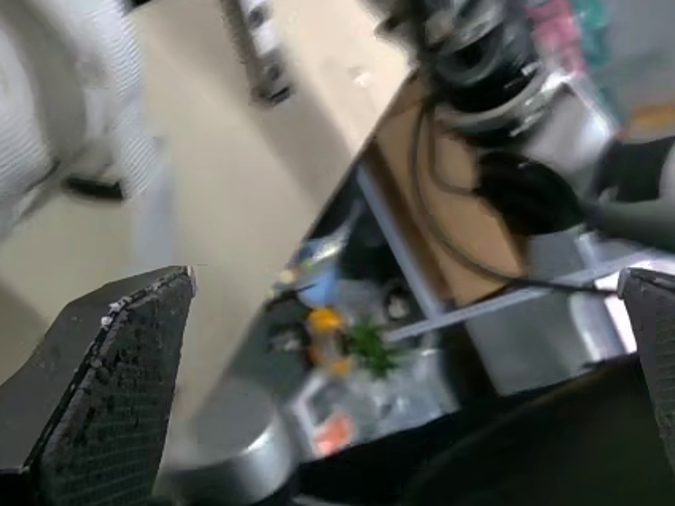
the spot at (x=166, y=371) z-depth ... 9.2 cm
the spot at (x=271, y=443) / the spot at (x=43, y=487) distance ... 35.7 cm
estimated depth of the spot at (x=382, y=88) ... 47.3 cm
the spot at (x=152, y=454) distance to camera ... 8.5 cm
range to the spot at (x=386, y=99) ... 47.0 cm
